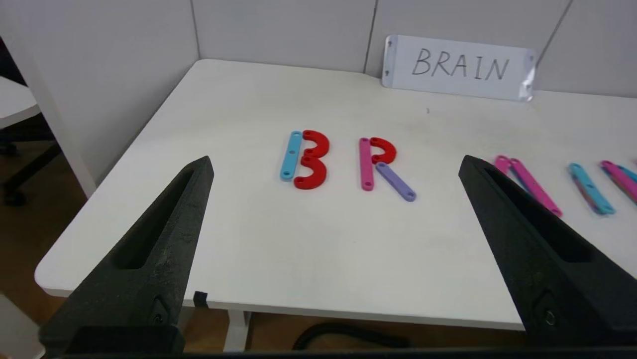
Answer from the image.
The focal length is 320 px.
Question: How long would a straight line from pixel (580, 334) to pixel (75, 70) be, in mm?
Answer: 569 mm

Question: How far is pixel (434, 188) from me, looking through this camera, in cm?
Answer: 49.2 cm

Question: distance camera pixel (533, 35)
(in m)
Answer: 0.710 m

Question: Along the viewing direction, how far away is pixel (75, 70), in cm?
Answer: 44.1 cm

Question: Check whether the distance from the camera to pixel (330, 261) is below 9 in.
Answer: Nope

